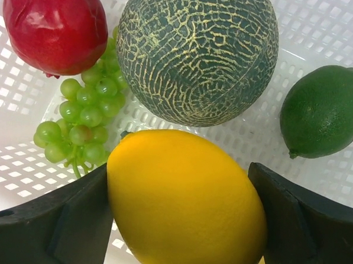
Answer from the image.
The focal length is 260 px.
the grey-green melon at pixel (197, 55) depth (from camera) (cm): 14
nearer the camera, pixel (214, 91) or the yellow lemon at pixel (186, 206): yellow lemon at pixel (186, 206)
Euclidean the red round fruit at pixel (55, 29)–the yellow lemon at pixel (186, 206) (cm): 15
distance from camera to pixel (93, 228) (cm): 11
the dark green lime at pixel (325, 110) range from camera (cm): 19
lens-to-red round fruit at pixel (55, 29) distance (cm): 18
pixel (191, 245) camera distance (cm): 10
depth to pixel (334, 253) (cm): 6
